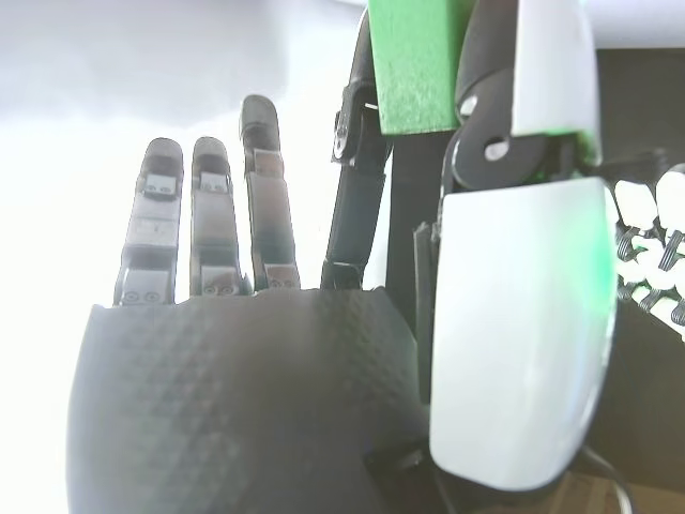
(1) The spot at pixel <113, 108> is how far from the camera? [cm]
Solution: Roughly 36.0 centimetres
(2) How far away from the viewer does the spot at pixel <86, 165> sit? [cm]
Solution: Roughly 35.7 centimetres
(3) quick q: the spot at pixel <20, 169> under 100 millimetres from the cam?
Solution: No
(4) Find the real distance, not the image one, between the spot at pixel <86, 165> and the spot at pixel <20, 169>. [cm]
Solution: Roughly 5.8 centimetres
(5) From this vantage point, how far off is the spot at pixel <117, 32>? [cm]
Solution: Roughly 34.3 centimetres
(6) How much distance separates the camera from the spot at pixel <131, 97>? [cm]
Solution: Roughly 36.9 centimetres
